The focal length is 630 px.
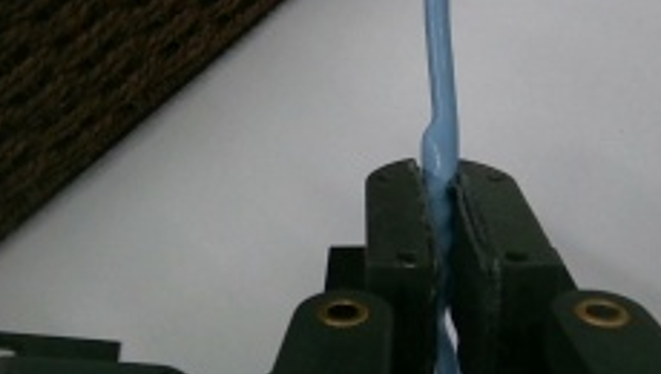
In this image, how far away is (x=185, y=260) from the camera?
0.705 feet

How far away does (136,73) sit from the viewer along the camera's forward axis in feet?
0.803

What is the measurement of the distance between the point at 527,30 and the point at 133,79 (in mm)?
148

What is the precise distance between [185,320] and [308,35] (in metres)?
0.123

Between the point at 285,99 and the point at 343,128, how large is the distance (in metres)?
0.031

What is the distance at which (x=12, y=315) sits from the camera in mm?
231

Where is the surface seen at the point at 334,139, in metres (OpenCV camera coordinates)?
(0.002, -0.017, 0.221)

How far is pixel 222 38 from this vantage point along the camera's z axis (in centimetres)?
26.0

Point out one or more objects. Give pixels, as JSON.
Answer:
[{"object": "blue wire hanger", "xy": [441, 18]}]

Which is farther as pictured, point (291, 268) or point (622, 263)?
point (291, 268)

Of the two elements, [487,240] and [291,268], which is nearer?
[487,240]

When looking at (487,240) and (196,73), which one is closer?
(487,240)

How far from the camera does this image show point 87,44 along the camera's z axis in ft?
0.750

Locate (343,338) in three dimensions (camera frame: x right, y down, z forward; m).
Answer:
(0.002, 0.016, 0.068)

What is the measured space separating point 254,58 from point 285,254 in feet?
0.317

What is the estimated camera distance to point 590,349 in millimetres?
62

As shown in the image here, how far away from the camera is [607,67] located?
0.637 ft

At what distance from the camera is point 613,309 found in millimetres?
70
